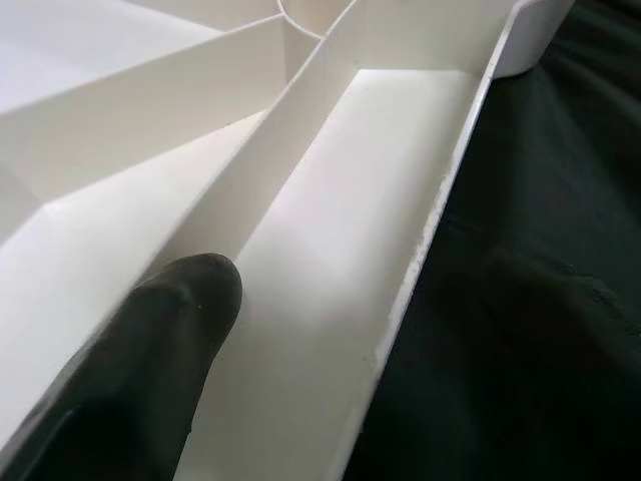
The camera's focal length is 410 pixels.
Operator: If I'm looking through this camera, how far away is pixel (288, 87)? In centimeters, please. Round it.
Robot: Pixel (288, 87) lies at roughly 12 cm from the camera.
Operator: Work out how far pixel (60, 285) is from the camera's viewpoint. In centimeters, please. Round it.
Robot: Pixel (60, 285) has a depth from the camera of 13 cm.
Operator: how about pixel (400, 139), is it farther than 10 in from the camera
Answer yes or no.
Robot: no
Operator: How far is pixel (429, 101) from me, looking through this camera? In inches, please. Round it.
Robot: Looking through the camera, pixel (429, 101) is about 7 in away.
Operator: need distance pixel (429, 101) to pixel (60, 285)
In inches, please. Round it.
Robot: Pixel (429, 101) and pixel (60, 285) are 6 in apart.
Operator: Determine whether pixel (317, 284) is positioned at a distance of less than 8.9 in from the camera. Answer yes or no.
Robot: yes
